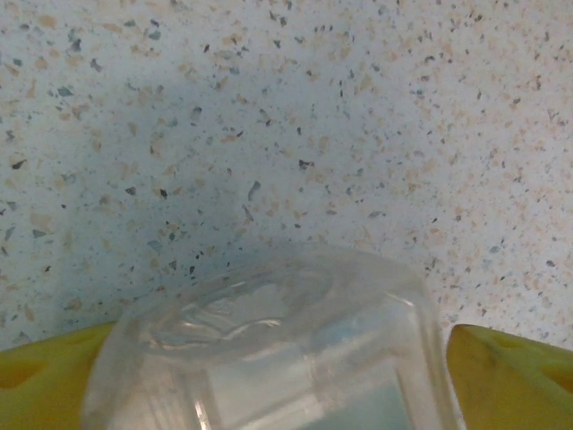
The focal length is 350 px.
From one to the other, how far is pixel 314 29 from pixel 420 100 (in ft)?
0.146

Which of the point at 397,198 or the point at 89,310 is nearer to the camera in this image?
the point at 89,310

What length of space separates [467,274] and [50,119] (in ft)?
0.468

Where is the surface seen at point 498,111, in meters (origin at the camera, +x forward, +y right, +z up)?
(0.132, 0.081, 0.039)

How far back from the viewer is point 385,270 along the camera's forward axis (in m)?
0.118

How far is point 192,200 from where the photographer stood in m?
0.102

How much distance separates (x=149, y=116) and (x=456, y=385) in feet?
0.359

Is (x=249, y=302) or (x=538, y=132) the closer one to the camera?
(x=249, y=302)

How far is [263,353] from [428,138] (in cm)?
9.2

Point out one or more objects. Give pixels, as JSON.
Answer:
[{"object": "clear plastic bottle", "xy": [269, 313]}]

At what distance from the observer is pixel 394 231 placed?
11.9cm

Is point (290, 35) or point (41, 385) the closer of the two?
point (41, 385)

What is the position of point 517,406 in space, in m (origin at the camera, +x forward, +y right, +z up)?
(0.065, 0.043, -0.036)

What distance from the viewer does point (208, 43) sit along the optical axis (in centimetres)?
10.4

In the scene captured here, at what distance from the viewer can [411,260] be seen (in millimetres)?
121

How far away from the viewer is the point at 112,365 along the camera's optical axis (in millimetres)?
81

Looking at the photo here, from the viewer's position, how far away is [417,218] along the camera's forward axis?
0.122m

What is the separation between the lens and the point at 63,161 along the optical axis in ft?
0.305
